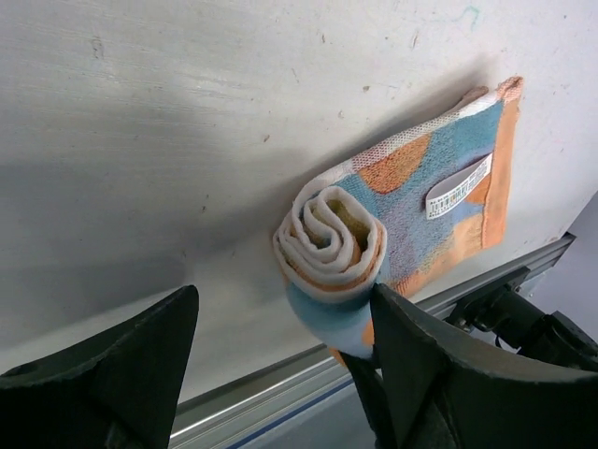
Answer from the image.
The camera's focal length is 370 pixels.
1. How far from the camera would you say the point at <379, 138> is in cm?
17.7 cm
2. If I'm looking through this camera, how far away is the point at <226, 227> in cm?
15.2 cm
3. The point at <378, 137> vs the point at <150, 329>, which is nearer the lens?
the point at <150, 329>
